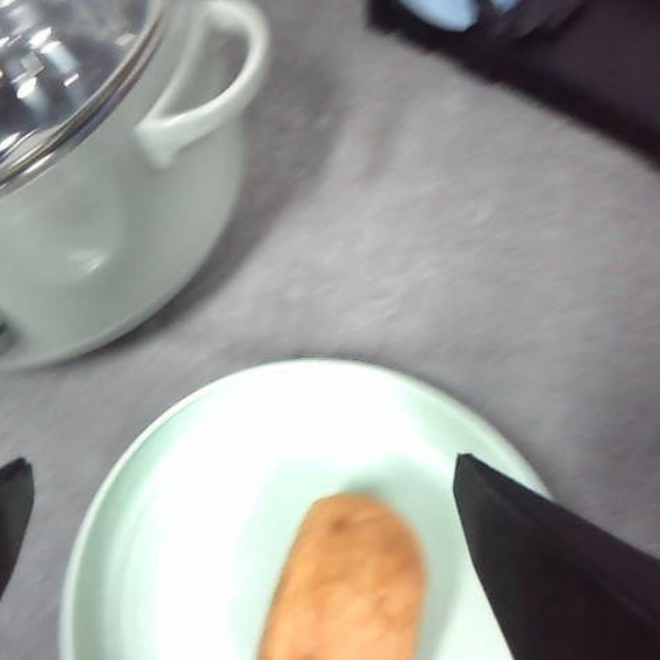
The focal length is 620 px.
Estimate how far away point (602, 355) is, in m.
0.29
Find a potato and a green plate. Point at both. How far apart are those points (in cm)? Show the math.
Potato: at (349, 591), depth ≈ 21.2 cm
Green plate: at (187, 530), depth ≈ 28.3 cm
Offset across the image ≈ 6.2 cm
Depth offset = 28.3 - 21.2 = 7.1 cm
Distance = √(offset across the image² + depth offset²) = √(6.2² + 7.1²) = 9.4 cm
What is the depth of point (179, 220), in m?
0.28
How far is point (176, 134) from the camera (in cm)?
23.9
